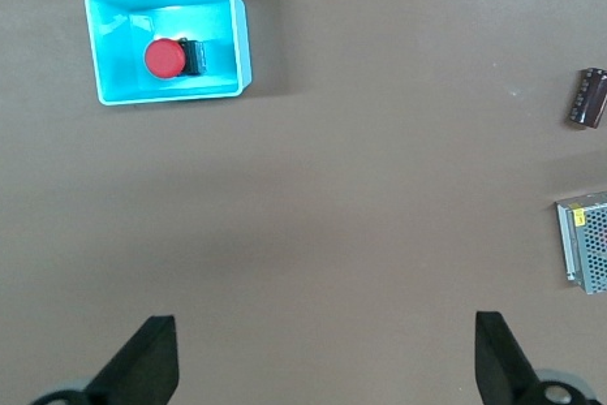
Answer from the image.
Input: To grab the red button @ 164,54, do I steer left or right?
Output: left
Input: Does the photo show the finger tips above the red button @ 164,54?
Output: no
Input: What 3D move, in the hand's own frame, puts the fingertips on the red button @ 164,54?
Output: left: 17.7 cm, up: 11.1 cm, forward: 32.6 cm
